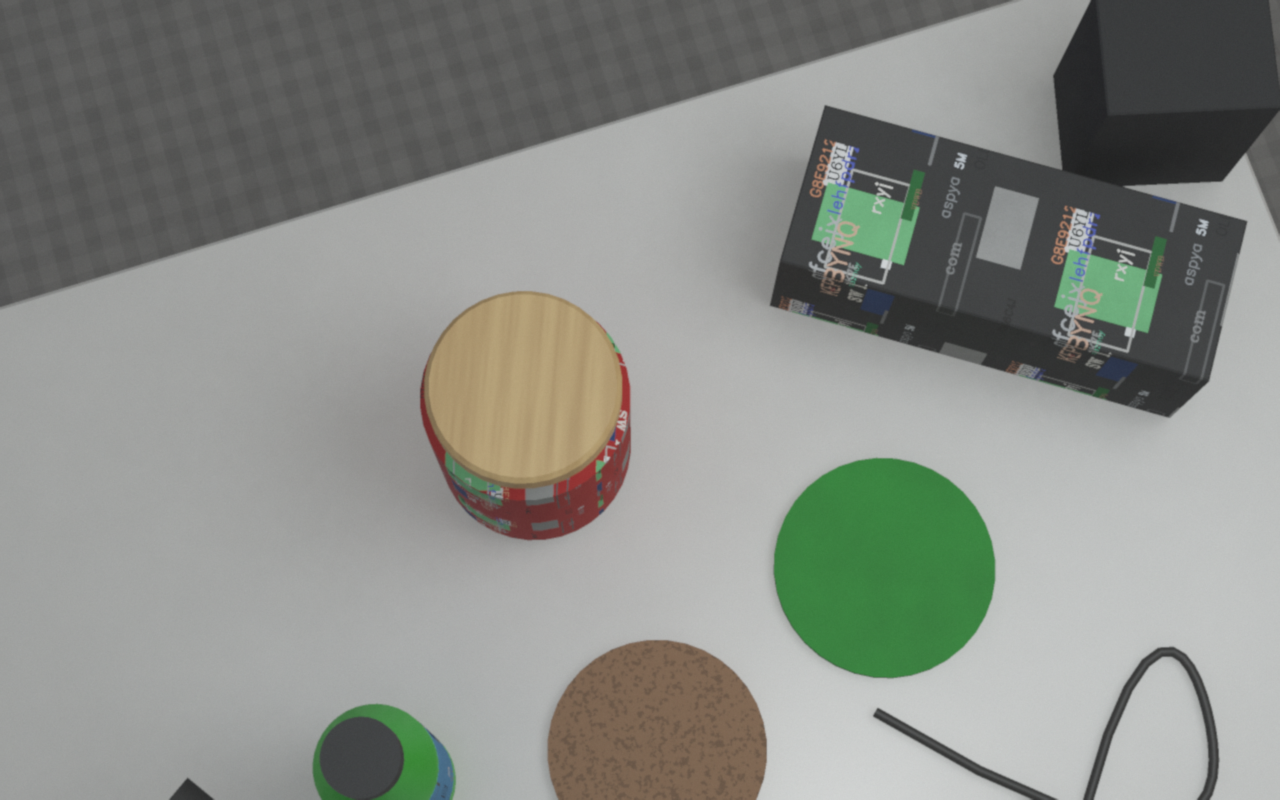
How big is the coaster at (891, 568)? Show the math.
Real size: about 9.8 cm
Edge pixels: (774, 568), (995, 568)
Size in the image = 995 - 774 = 221 px
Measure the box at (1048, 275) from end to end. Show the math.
Real size: about 18.6 cm
Edge pixels: (795, 206), (1222, 323)
Size in the image = sqrt((1222 - 795)^2 + (323 - 206)^2) = 443 px
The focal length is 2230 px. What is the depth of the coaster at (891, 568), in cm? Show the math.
Depth = focal length * real size / size in the image = 2230 * 9.8 / 221 = 98.9 cm
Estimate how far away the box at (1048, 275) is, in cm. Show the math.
Depth = focal length * real size / size in the image = 2230 * 18.6 / 443 = 93.6 cm
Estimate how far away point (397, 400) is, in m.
1.007
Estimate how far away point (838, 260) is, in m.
0.947
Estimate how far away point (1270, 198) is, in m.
1.913
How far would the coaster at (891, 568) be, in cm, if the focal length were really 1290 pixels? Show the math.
Depth = focal length * real size / size in the image = 1290 * 9.8 / 221 = 57.2 cm
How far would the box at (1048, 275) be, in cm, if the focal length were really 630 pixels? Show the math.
Depth = focal length * real size / size in the image = 630 * 18.6 / 443 = 26.5 cm
